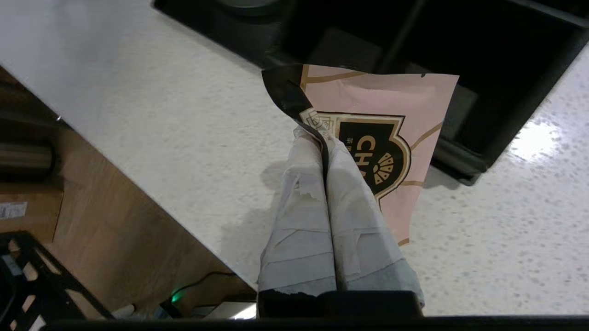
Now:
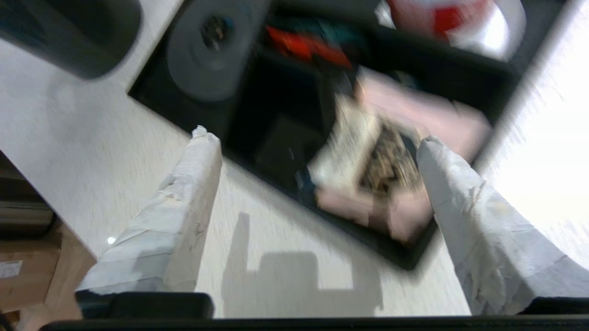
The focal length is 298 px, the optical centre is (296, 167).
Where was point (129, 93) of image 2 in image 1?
[154, 3]
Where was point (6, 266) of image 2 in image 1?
[11, 207]
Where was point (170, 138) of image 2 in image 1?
[202, 53]
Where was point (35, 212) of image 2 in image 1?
[34, 155]
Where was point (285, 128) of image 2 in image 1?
[340, 38]
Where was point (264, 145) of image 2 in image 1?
[316, 57]
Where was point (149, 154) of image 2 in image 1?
[180, 72]
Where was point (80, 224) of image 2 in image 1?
[110, 147]
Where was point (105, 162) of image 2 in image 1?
[131, 83]
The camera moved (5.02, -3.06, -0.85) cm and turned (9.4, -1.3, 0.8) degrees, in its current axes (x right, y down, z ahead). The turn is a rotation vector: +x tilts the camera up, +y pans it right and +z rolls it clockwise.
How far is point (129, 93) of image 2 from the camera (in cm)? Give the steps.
Match in image 1: (154, 3)
Lens distortion: small
Without the rotation = (154, 3) rotated by (-9.4, 1.3, -0.8) degrees = (170, 65)
Parallax in x = 170 - 129 = 41 px
Pixels from centre = 170 - 296 = -126 px
Depth = (focal length * move right - pixels from centre * move ahead) / parallax = (298 * 5.02 - (-126) * (-0.85)) / 41 = (1495.96 - 107.1) / 41 = 1388.86 / 41 = 33.9 cm
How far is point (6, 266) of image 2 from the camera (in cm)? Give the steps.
Match in image 1: (11, 207)
Lens distortion: small
Without the rotation = (11, 207) rotated by (-9.4, 1.3, -0.8) degrees = (14, 261)
Parallax in x = 14 - 6 = 8 px, too small to triangulate
Depth ~ 143.5 cm
